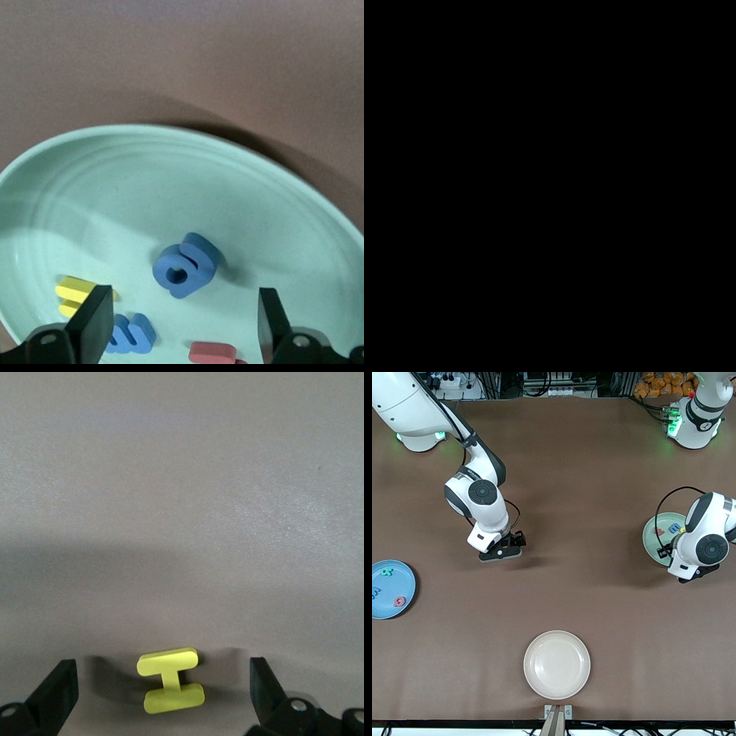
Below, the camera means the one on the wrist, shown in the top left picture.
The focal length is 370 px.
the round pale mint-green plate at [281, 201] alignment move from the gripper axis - Right by 40 mm; up by 53 mm.
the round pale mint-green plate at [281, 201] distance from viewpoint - 150 mm.
